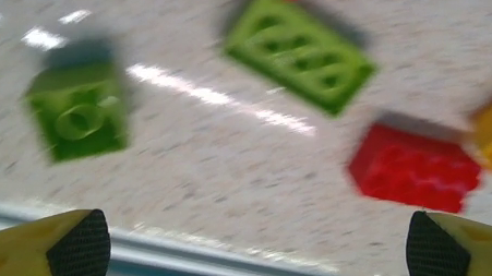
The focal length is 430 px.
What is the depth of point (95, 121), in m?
0.162
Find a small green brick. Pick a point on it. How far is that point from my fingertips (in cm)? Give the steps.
Where the fingertips would meet: pixel (257, 232), depth ≈ 9.3 cm
Small green brick: pixel (75, 102), depth ≈ 15.7 cm
Forward = object depth - fingertip depth = 15.7 - 9.3 = 6.4 cm
Right of the fingertips ≈ -6.6 cm
Down from the fingertips ≈ -2.5 cm
Distance = sqrt(forward^2 + right^2 + down^2) = sqrt(6.4^2 + (-6.6)^2 + (-2.5)^2) = 9.5 cm
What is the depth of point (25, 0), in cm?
15.8
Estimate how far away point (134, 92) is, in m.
0.182
